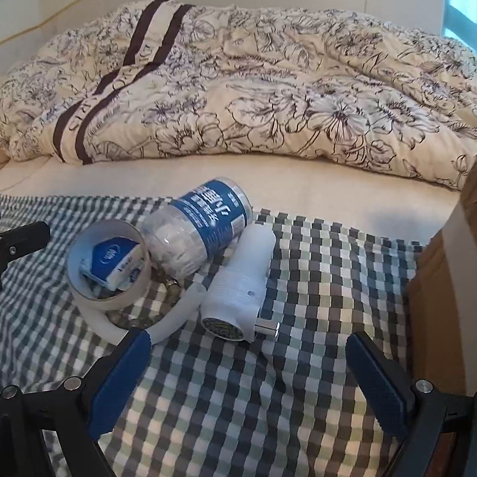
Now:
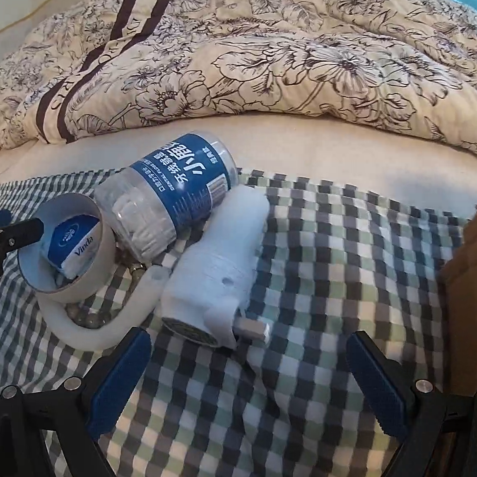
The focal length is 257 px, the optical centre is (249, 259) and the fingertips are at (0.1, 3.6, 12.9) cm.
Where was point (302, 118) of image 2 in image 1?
[299, 159]
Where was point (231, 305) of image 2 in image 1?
[254, 310]
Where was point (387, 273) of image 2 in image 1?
[362, 289]
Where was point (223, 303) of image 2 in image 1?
[249, 308]
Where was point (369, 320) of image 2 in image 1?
[348, 322]
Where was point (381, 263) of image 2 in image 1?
[357, 282]
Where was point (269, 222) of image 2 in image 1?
[275, 251]
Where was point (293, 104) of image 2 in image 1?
[293, 149]
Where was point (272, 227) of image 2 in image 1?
[277, 256]
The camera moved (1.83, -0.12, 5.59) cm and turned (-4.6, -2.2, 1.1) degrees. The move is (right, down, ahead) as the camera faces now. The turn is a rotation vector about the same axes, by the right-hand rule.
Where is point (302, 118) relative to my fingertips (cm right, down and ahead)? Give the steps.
Match in image 1: (299, 159)
Lens distortion: too large to triangulate
Estimated depth ≈ 26.1 cm
Right of the camera ≈ 6.1 cm
Down from the camera ≈ -16.5 cm
Offset = (right, down, depth) − fingertips = (6.1, -16.5, 26.1) − (0.1, 3.6, 12.9) = (6.0, -20.1, 13.2) cm
Is that point where the fingertips would close? no
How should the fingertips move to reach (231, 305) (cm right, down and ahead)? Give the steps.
Match in image 1: (254, 310)
Lens distortion: small
With the camera's turn undone = (254, 310) rotated by (4.6, 2.2, -1.1) degrees = (265, 289)
Disparity in x = 265 − 231 = 34 px
Pixels from centre = 265 − 249 = 16 px
Depth = (focal length × move right − pixels from centre × move ahead) ÷ disparity = (257 × 1.83 − 16 × 5.59) ÷ 34 = (470.31 − 89.44) ÷ 34 = 380.87 ÷ 34 = 11.2 cm
Right of the camera = (x − centre x) × depth ÷ focal length = (231 − 249) × 11.2 ÷ 257 = -0.8 cm
Down from the camera = (y − centre y) × depth ÷ focal length = (305 − 259) × 11.2 ÷ 257 = 2.0 cm
Offset = (right, down, depth) − fingertips = (-0.8, 2.0, 11.2) − (0.1, 3.6, 12.9) = (-0.9, -1.6, -1.7) cm
Is that point where the fingertips would close? no
